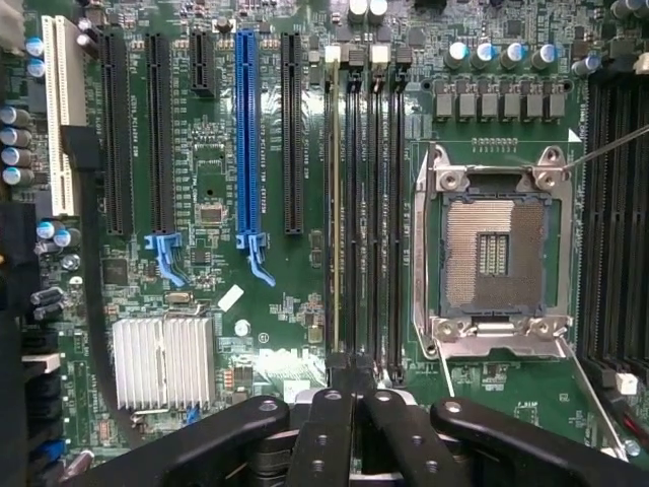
Seen from the camera, the point at [481, 159] lies at a depth of 0.19 metres.
The camera depth at the ram at pixel [335, 203] is 0.19 metres.
From where the picture was taken, the point at [211, 152] is about 0.19 metres away.
Seen from the camera, the motherboard at pixel [218, 172] lies at a depth of 0.19 metres.
Looking through the camera, the point at [103, 150] is about 0.18 metres away.
